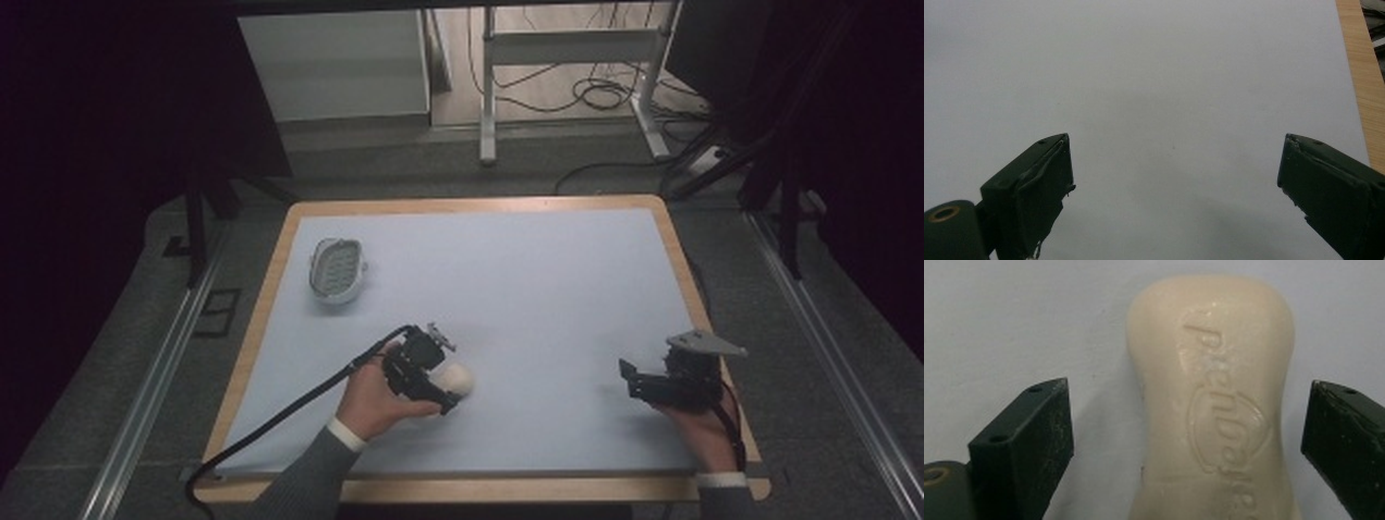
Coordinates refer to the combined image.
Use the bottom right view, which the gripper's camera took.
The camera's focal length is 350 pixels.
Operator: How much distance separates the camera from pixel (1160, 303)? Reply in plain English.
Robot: Roughly 0.099 metres.
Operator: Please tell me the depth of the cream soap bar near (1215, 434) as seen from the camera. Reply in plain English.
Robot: The camera is 0.090 metres from the cream soap bar near (1215, 434).
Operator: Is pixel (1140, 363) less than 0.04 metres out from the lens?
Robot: no
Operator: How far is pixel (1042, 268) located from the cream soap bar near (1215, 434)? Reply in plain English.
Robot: About 0.088 metres.
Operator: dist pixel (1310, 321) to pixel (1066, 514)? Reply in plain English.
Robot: Somewhere around 0.112 metres.
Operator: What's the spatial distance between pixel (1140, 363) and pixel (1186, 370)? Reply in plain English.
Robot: About 0.015 metres apart.
